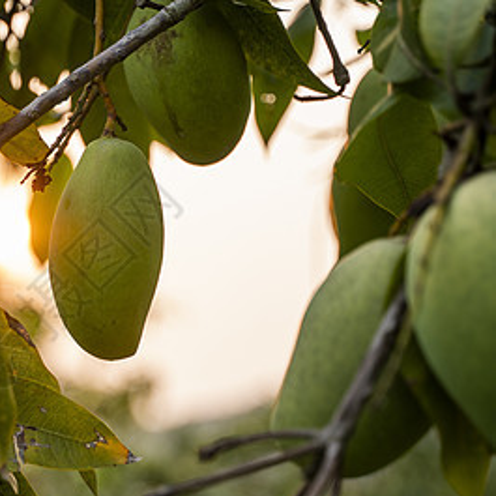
The green mango at (345, 354) is it farther from camera than the thin twig at (227, 474)?
A. Yes
B. No
=> A.
Does the point at (139, 72) lie farther from the camera than the point at (474, 197)?
A. Yes
B. No
=> A.
Camera-to-point at (216, 103) range?
A. 95.3 cm
B. 57.6 cm
C. 157.5 cm
=> A.
How far back from the lens is the point at (51, 425)?
A. 86.4 cm
B. 21.8 cm
C. 43.4 cm
=> A.
